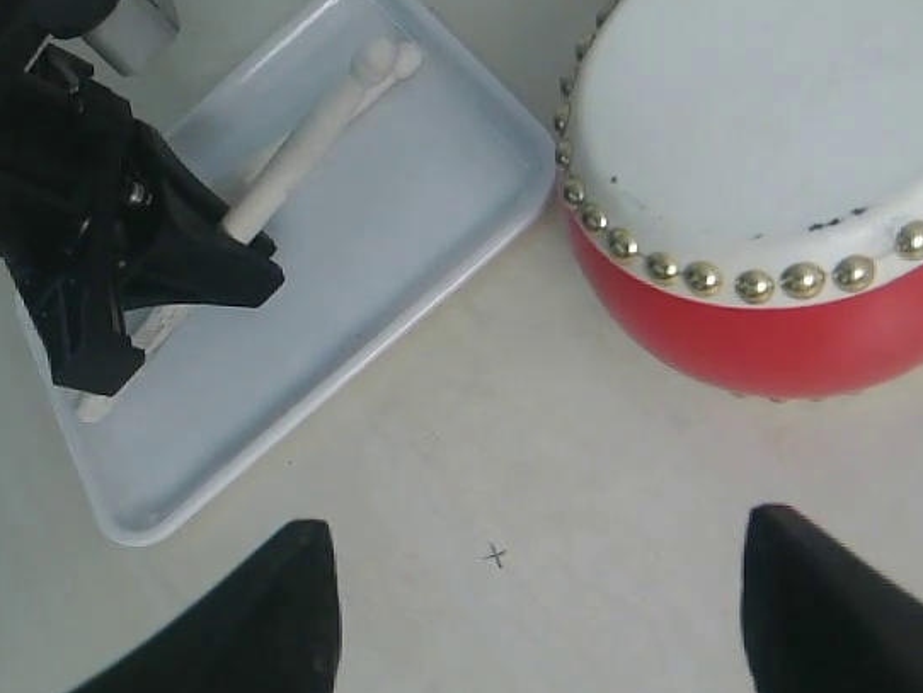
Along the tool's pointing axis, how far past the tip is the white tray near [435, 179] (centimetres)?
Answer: About 27.9cm.
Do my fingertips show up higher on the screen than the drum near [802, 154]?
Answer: No.
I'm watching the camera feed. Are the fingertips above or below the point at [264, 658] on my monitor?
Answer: Above.
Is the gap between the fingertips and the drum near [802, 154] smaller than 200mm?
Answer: Yes.
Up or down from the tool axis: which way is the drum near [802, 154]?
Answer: Up.
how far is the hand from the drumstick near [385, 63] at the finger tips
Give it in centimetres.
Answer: About 33.3cm.
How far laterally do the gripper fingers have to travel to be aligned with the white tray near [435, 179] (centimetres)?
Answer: Left by 3.9cm.
